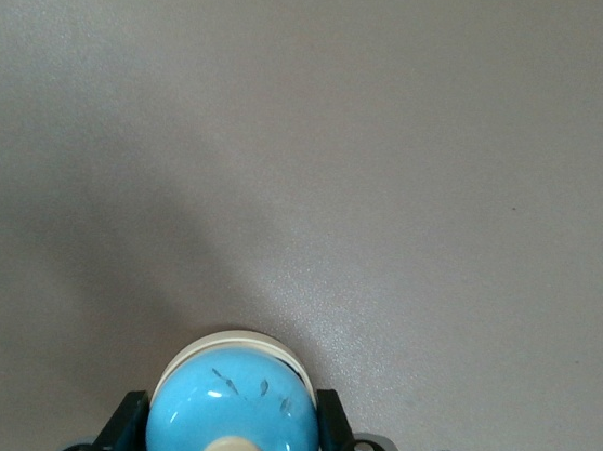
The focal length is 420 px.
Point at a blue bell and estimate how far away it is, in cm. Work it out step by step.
Location: (233, 433)
Endpoints: (147, 421), (316, 421)
Size in pixels = 316 - 147 = 169 px
True size ≈ 5.3 cm
Distance = focal length * true size / size in pixels = 420 * 5.3 / 169 = 13.2 cm
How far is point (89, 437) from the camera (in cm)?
15.0
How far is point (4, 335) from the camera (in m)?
0.15
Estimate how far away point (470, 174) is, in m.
0.17
